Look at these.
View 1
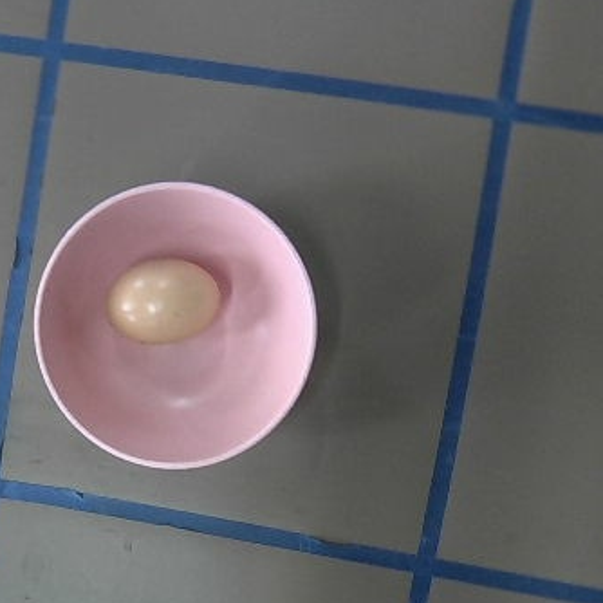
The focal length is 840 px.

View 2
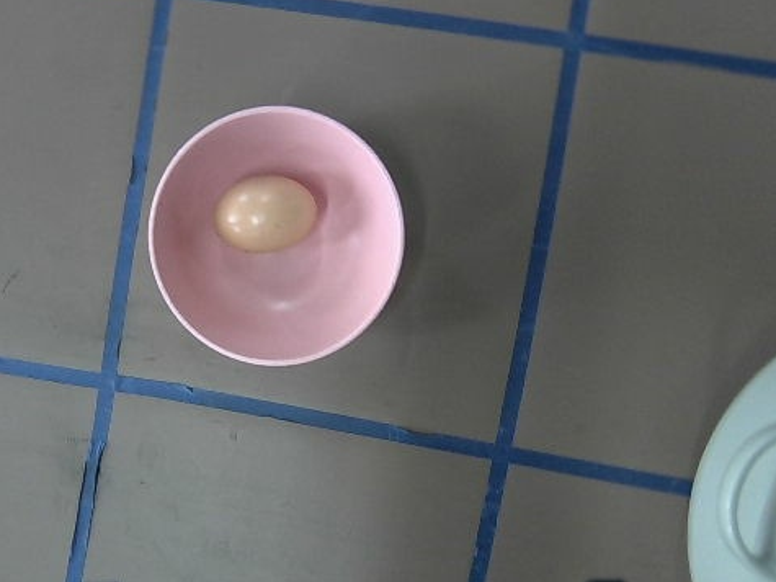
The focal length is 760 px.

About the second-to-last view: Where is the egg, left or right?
left
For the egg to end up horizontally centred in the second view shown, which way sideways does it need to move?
right
